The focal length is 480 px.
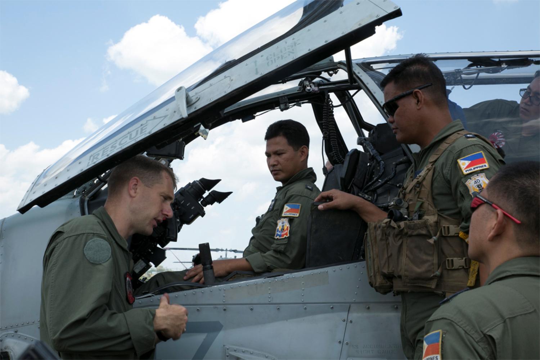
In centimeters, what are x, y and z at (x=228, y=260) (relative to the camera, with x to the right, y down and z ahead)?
(-26, 49, 293)

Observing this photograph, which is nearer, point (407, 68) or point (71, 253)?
point (71, 253)

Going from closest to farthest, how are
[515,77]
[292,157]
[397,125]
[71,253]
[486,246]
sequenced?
[486,246] < [71,253] < [397,125] < [515,77] < [292,157]

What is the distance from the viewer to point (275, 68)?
7.36ft

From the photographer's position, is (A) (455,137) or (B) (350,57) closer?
(A) (455,137)

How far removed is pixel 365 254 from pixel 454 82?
1275mm

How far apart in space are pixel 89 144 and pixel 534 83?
8.40 feet

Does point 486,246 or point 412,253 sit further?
point 412,253

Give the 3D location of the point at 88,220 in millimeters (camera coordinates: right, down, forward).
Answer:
(-816, 182, 2150)

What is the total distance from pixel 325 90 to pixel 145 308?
2039 mm

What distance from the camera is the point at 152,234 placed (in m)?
3.03

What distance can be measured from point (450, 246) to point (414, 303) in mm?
320

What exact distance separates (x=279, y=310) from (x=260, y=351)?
0.22m

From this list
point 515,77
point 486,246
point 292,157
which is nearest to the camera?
point 486,246

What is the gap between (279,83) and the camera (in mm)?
3416

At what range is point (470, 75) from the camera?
2918 millimetres

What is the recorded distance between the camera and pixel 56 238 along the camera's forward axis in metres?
2.12

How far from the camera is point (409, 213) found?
2.21 metres

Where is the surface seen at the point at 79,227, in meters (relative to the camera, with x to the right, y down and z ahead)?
(-0.83, 0.21, 2.09)

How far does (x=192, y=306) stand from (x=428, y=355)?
161 cm

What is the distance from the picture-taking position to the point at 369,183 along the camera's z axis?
287 cm

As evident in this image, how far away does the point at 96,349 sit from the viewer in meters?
1.92

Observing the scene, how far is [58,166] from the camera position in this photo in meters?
2.75
